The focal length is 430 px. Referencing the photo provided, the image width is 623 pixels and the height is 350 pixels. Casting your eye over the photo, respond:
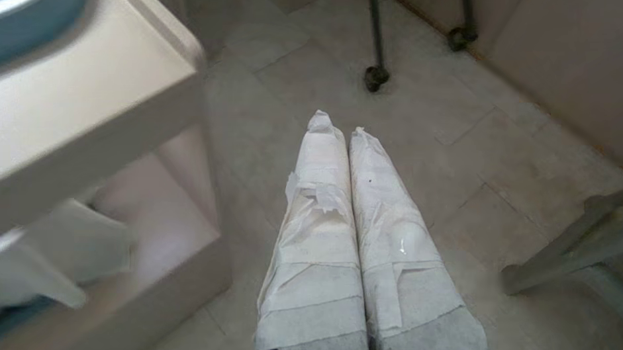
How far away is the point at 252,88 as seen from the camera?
163.0 cm

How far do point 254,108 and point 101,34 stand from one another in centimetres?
111.4

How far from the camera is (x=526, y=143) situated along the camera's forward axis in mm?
1731

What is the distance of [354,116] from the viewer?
165.5cm

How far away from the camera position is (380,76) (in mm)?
1679

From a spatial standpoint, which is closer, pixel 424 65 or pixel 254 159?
pixel 254 159

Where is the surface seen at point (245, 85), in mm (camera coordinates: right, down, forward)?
(-248, -342, 1630)

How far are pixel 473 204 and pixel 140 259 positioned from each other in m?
1.159

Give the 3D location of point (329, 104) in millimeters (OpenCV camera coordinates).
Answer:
(68, -269, 1635)

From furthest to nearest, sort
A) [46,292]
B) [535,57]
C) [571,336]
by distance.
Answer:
1. [535,57]
2. [571,336]
3. [46,292]

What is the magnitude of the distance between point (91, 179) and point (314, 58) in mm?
1377

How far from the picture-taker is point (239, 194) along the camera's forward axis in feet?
4.662

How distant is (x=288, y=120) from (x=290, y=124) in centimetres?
2.1

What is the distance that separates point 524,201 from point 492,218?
17.1 cm

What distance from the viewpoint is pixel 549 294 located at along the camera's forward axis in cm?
144.3

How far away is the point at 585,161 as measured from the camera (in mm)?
1750

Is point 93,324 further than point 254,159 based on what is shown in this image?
No

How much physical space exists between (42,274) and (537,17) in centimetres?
173.4

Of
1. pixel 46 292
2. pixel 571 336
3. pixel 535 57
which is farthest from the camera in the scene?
pixel 535 57

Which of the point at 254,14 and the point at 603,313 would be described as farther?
the point at 254,14

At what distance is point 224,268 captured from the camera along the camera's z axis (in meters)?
1.099

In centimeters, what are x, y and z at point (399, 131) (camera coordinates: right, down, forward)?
(33.8, -16.8, 165.1)

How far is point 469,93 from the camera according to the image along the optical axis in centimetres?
178.9
